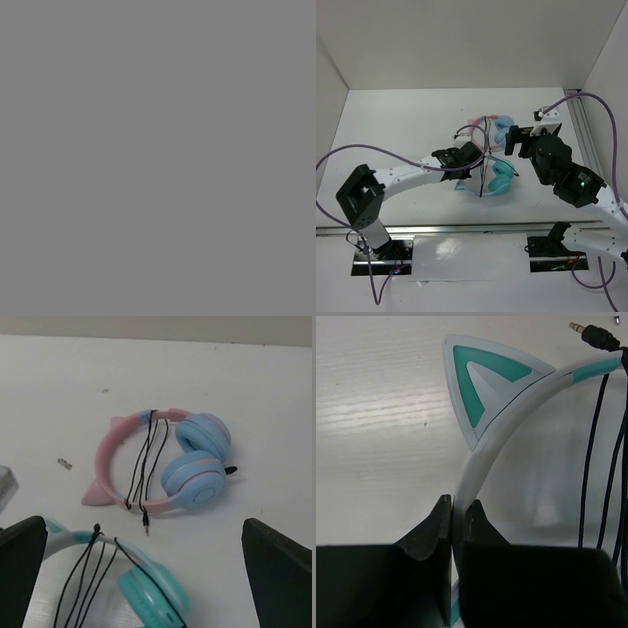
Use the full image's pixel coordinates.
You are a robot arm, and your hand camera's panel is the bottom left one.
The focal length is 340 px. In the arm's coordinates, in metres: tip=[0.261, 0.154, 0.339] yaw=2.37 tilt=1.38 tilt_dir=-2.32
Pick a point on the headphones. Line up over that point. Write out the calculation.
Headphones: at (148, 619)
Where the gripper would land: (175, 608)
Gap right in the image ≈ -0.026 m
Gap up in the image ≈ -0.010 m
Image right, in the arm's axes = (cos(yaw), sin(yaw)) = (cos(2.37), sin(2.37)) = (-0.717, 0.697)
Image up, in the arm's axes = (-sin(yaw), cos(yaw)) = (-0.697, -0.717)
Move = gap right * image right + gap up * image up = -0.026 * (-0.717, 0.697) + (-0.010) * (-0.697, -0.717) = (0.026, -0.011) m
New position = tip + move = (0.261, 0.154) + (0.026, -0.011) = (0.287, 0.143) m
Length of the move = sqrt(0.026^2 + (-0.011)^2) = 0.028 m
Already lined up (within 0.02 m)? 0.028 >= 0.02, so no
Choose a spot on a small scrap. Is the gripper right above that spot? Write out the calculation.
Small scrap: at (64, 463)
Where the gripper would land: (175, 608)
Gap right in the image ≈ -0.183 m
Gap up in the image ≈ 0.247 m
Image right, in the arm's axes = (cos(yaw), sin(yaw)) = (cos(2.37), sin(2.37)) = (-0.717, 0.697)
Image up, in the arm's axes = (-sin(yaw), cos(yaw)) = (-0.697, -0.717)
Move = gap right * image right + gap up * image up = -0.183 * (-0.717, 0.697) + 0.247 * (-0.697, -0.717) = (-0.041, -0.305) m
New position = tip + move = (0.261, 0.154) + (-0.041, -0.305) = (0.220, -0.151) m
Length of the move = sqrt((-0.041)^2 + (-0.305)^2) = 0.308 m
Lined up (within 0.02 m)? 0.308 >= 0.02, so no
